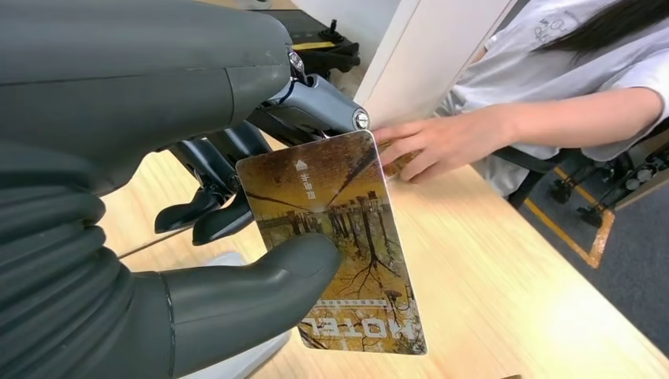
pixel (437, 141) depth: 16 in.
